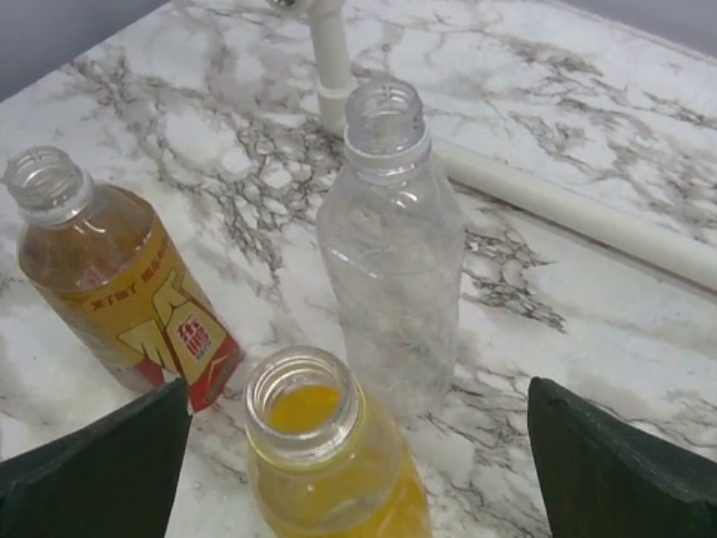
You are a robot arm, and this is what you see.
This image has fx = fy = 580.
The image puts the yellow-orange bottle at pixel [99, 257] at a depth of twenty-five centimetres.
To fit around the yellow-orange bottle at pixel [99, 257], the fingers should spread six centimetres.
